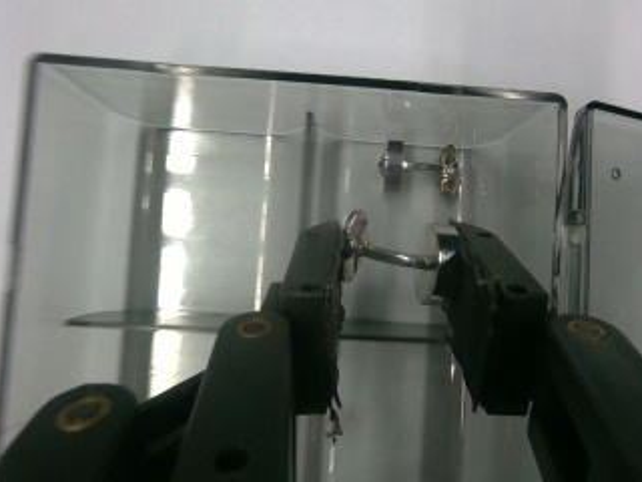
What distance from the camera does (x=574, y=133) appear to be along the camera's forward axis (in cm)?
9.9

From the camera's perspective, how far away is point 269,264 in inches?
5.56

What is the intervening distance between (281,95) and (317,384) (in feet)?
0.225

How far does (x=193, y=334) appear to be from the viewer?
0.463ft

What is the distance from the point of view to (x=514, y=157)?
14.1cm

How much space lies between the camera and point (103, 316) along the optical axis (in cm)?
13.6

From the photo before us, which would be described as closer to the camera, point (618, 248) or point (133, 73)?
point (133, 73)

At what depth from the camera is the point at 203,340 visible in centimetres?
14.1

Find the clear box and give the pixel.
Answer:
(87, 201)

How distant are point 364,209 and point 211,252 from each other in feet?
0.166

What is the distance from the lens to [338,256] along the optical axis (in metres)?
0.089

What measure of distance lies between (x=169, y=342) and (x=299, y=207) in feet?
0.195

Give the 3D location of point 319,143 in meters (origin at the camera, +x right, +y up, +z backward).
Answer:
(0.000, 0.031, -0.141)

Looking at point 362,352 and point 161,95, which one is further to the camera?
point 362,352

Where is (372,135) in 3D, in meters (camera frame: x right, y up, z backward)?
(0.016, 0.033, -0.136)

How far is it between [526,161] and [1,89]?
173mm

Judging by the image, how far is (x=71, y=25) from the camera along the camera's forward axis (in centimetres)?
14.7
